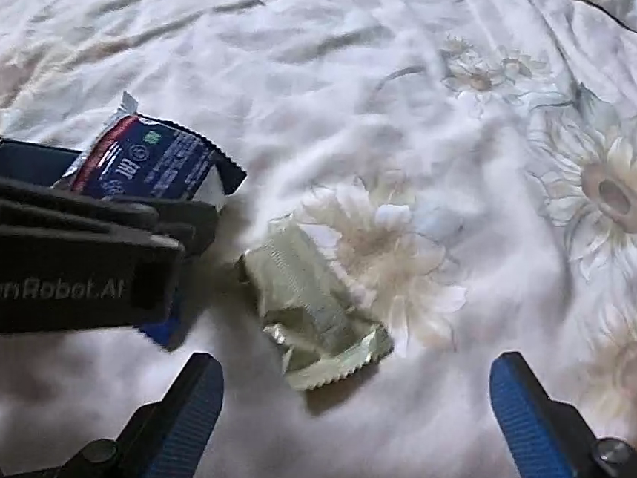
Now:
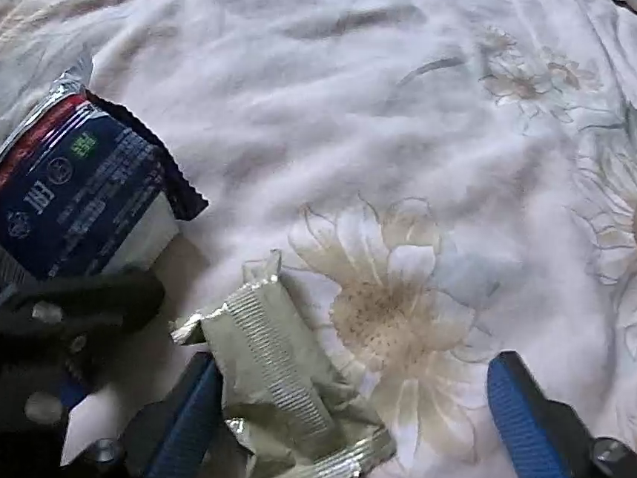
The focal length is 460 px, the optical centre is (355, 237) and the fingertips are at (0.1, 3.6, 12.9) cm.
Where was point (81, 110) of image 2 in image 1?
[143, 121]
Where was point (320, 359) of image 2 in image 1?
[331, 275]
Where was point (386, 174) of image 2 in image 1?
[370, 153]
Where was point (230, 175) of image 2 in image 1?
[253, 168]
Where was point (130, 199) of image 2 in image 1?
[194, 168]
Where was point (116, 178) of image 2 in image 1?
[181, 156]
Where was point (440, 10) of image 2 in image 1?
[405, 26]
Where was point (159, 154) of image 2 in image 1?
[206, 142]
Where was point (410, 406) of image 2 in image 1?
[400, 314]
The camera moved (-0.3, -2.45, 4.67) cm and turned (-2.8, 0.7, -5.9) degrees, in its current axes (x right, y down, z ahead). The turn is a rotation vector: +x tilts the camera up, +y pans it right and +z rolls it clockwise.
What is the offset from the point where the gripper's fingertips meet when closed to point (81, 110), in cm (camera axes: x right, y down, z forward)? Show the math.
Same point in image 1: (143, 121)
Lens distortion: too large to triangulate
Depth ≈ 11.0 cm
Right of the camera ≈ -7.8 cm
Down from the camera ≈ -3.6 cm
Offset = (right, down, depth) - fingertips = (-7.8, -3.6, 11.0) - (0.1, 3.6, 12.9) = (-7.9, -7.2, -1.9) cm
Would the fingertips close on that exact spot? no
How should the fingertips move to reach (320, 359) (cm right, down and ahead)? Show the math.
Same point in image 1: (331, 275)
Lens distortion: small
Without the rotation = (331, 275) rotated by (2.8, -0.7, 5.9) degrees = (323, 250)
Disparity in y = 250 - 359 = -109 px
Pixels from centre = 250 - 237 = 13 px
Depth = (focal length × move down - pixels from centre × move ahead) / disparity = (460 × (-2.45) - 13 × 4.67) / (-109) = (-1127 - 60.71) / (-109) = -1187.71 / (-109) = 10.9 cm
Right of the camera = (x - centre x) × depth / focal length = (320 - 355) × 10.9 / 460 = -0.8 cm
Down from the camera = (y - centre y) × depth / focal length = (359 - 237) × 10.9 / 460 = 2.9 cm
Offset = (right, down, depth) - fingertips = (-0.8, 2.9, 10.9) - (0.1, 3.6, 12.9) = (-0.9, -0.7, -2.0) cm
Would the fingertips close on that exact spot? maybe
